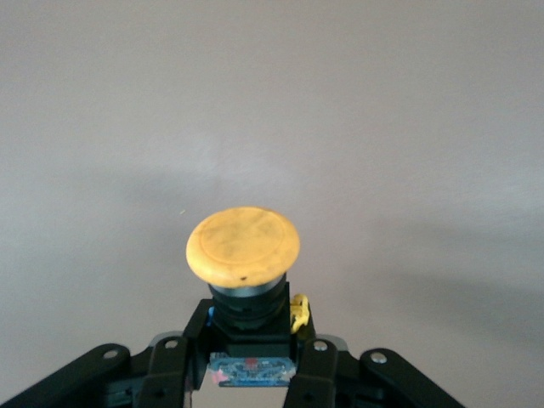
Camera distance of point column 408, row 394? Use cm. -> 9.1 centimeters
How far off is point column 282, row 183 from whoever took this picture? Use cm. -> 34.2 centimeters
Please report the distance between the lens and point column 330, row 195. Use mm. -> 330 millimeters
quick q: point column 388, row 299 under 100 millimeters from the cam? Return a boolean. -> False
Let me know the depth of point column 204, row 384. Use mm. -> 377 millimeters
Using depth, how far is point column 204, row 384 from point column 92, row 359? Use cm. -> 31.3 centimeters
